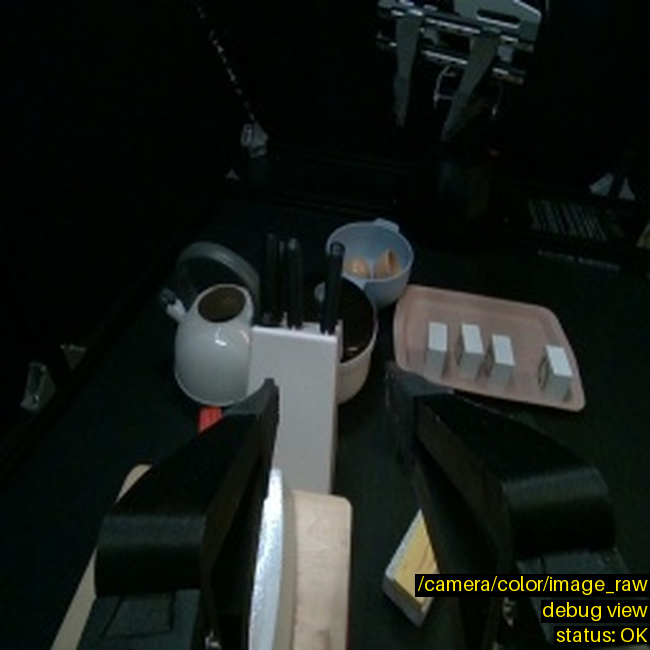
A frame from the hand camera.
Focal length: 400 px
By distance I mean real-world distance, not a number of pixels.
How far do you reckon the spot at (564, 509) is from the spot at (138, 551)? 3.0 inches
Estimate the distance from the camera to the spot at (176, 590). 2.7 inches
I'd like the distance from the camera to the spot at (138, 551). 2.7 inches
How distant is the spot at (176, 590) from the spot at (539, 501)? 2.6 inches
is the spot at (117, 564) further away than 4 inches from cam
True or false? false
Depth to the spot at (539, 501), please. 2.8 inches
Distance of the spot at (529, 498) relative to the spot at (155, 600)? 2.7 inches
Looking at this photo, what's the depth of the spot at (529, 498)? 2.8 inches
